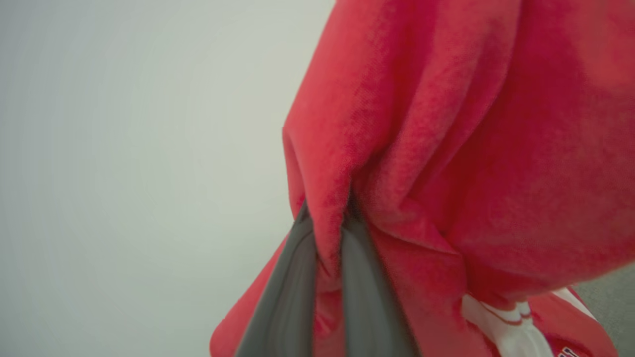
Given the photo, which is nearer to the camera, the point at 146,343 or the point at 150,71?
the point at 150,71

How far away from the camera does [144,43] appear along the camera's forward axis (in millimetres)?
361

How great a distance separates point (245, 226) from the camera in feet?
1.77

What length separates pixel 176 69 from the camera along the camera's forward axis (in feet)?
1.29

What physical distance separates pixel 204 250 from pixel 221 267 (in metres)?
0.06

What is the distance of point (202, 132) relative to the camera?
17.40 inches

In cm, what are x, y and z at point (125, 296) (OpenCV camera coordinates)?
(-38.1, 23.8, 46.5)

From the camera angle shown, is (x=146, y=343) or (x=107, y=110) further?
(x=146, y=343)

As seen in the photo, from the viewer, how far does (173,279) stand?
0.50 m

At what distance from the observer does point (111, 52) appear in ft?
1.13

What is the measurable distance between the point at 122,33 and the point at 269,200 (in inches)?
14.83

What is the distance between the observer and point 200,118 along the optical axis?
434 millimetres

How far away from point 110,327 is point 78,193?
0.960ft

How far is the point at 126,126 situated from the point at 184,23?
19.0cm

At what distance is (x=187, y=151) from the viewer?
0.44 metres

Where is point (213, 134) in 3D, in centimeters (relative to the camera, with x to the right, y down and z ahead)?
(-19.4, -7.7, 45.1)

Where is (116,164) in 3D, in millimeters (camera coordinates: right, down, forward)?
(-335, -20, 396)

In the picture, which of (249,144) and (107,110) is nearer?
(107,110)

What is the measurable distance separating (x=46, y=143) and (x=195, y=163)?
0.21 meters

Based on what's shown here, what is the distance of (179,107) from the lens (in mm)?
413

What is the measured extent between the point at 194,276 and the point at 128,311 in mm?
137
